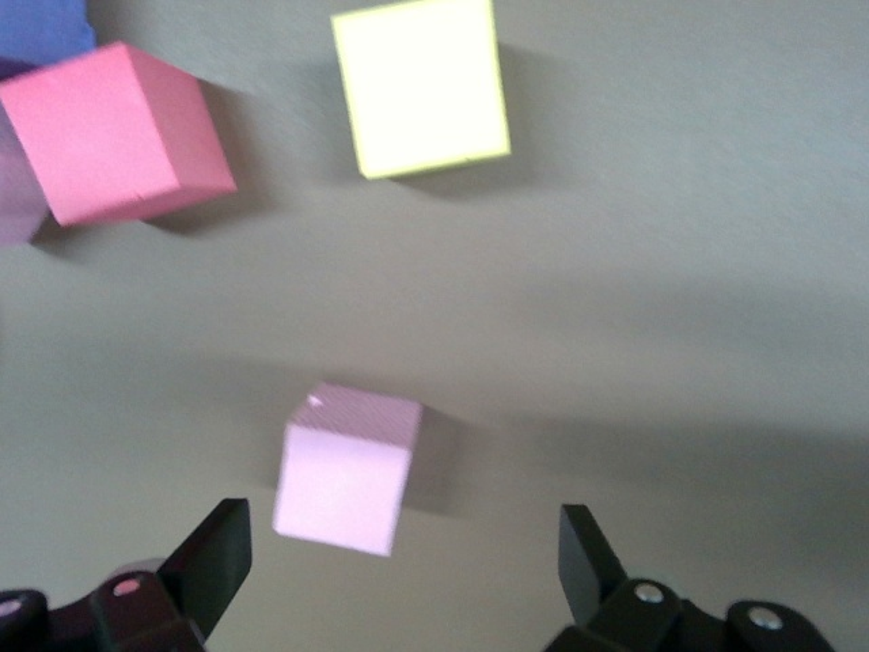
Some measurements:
Query: How should the jaws travel relative to themselves to get to the blue block @ (44, 33)? Report lengths in centimeters.
Result: Reaching the blue block @ (44, 33) means the fingers travel 17cm left, 19cm up and 9cm forward.
Query: What lateral offset do the fingertips have to make up to be aligned with the pink block @ (113, 125)? Report lengths in centimeters.
Result: I need to move sideways to line up with the pink block @ (113, 125), and the move is 13cm left.
Query: To center the yellow block @ (421, 71) on the gripper's axis, what sideways and vertical motion is required? Report lengths in centimeters.
Result: In the wrist camera view, aligning the jaws with the yellow block @ (421, 71) takes a move of 0cm right and 16cm up.
